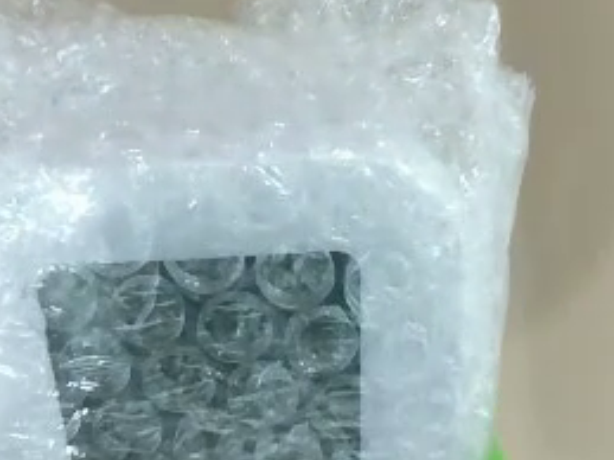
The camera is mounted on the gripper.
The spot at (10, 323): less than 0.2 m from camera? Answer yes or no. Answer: yes
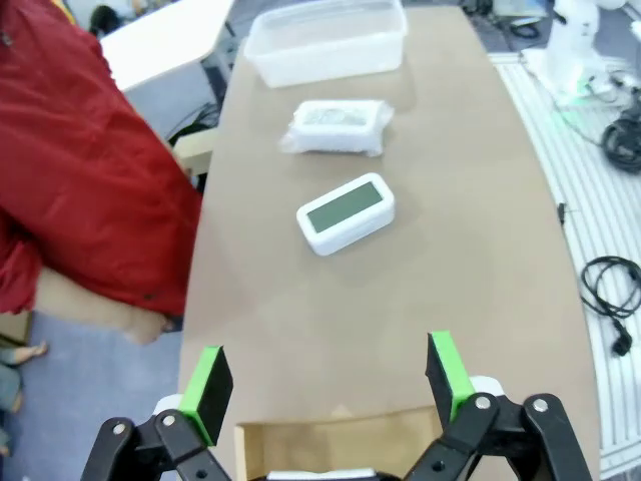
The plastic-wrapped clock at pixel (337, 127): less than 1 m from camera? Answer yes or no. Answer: yes
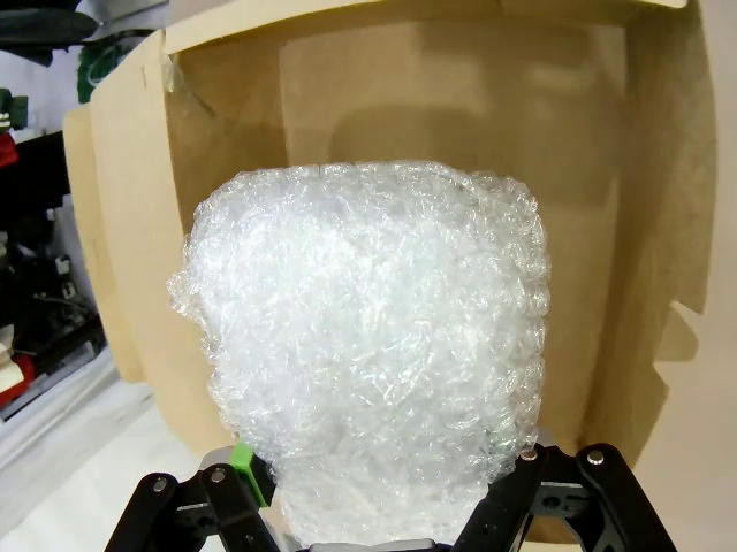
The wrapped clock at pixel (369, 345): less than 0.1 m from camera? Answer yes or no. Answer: yes
